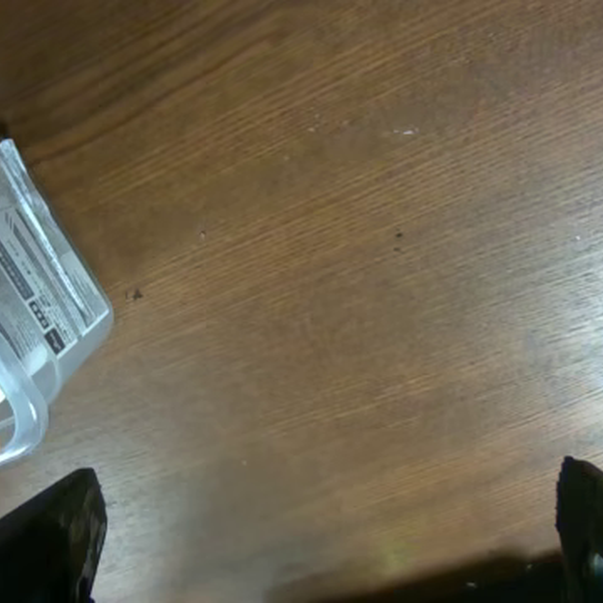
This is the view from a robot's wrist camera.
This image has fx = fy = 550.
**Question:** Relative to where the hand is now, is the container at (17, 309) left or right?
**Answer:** left

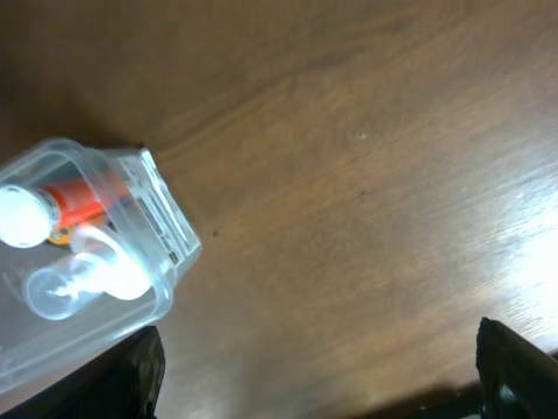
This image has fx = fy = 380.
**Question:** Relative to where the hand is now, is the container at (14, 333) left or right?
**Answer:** left

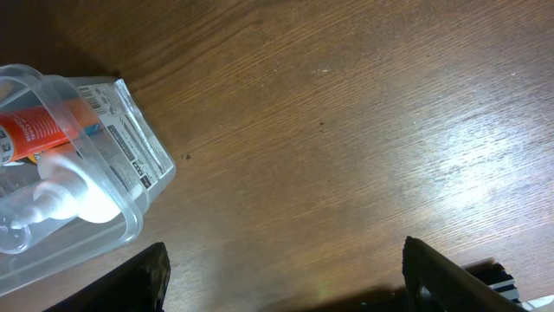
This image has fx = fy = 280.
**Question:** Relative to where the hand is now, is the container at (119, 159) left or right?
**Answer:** left

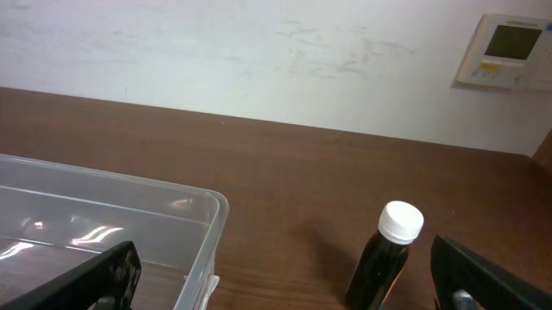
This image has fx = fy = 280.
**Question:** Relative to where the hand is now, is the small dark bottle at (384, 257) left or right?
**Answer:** right

